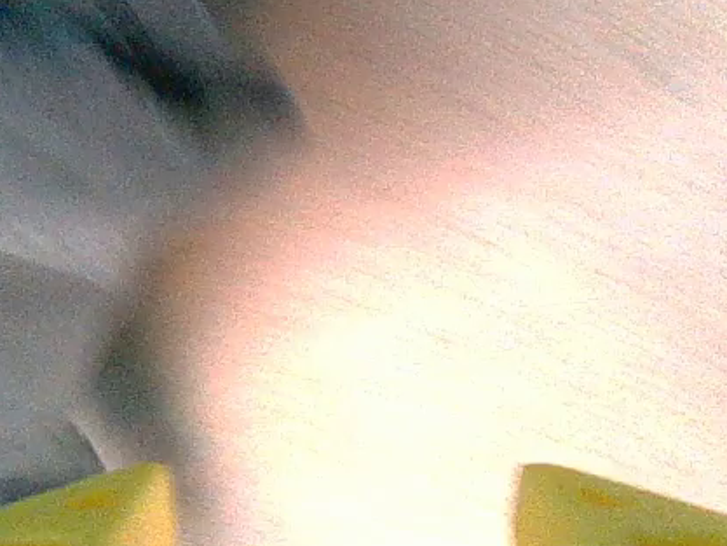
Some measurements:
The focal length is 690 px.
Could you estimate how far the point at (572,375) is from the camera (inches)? The depth is 11.5in.
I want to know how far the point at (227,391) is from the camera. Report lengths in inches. 18.7in or so.
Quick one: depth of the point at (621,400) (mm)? 281mm or so.
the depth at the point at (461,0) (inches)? Around 11.1in.
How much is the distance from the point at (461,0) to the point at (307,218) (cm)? It comes to 14.6cm.
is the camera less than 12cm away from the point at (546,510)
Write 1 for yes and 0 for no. 1
